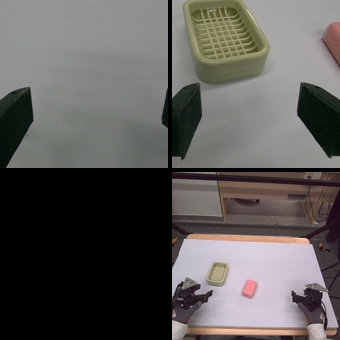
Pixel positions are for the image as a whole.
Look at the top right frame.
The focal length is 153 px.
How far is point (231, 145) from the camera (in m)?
0.138
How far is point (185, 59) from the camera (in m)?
0.188
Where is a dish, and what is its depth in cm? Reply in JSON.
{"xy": [226, 38], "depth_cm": 19.5}
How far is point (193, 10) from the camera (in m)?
0.207
